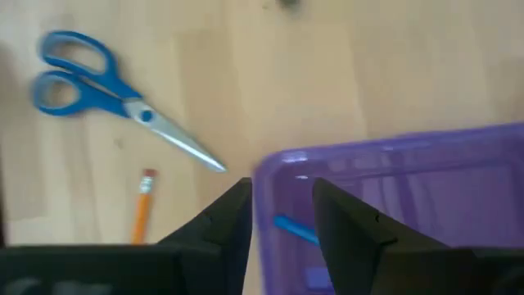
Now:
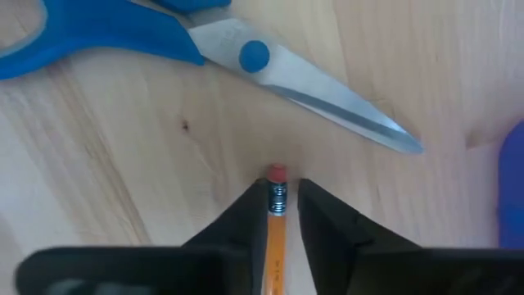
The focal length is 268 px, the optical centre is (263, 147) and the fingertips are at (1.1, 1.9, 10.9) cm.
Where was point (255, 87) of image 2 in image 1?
[147, 129]
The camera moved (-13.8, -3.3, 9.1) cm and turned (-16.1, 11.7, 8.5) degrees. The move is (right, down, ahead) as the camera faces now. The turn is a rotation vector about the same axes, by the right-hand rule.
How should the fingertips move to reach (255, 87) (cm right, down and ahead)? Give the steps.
In image 1: (147, 129)
Lens distortion: small
Corrected for the turn = (147, 129) rotated by (16.1, -11.7, -8.5) degrees = (57, 68)
Disparity in x = 57 - 255 = -198 px
Pixels from centre = 57 - 263 = -206 px
Depth = (focal length * move right - pixels from centre * move ahead) / disparity = (268 * (-13.8) - (-206) * 9.1) / (-198) = (-3698.4 - (-1874.6)) / (-198) = -1823.8 / (-198) = 9.2 cm
Right of the camera = (x - centre x) * depth / focal length = (255 - 263) * 9.2 / 268 = -0.3 cm
Down from the camera = (y - centre y) * depth / focal length = (87 - 147) * 9.2 / 268 = -2.1 cm
From the fingertips = (right, down, depth) - fingertips = (-0.3, -2.1, 9.2) - (1.1, 1.9, 10.9) = (-1.4, -4.0, -1.7) cm
Would the fingertips close on that exact spot? no
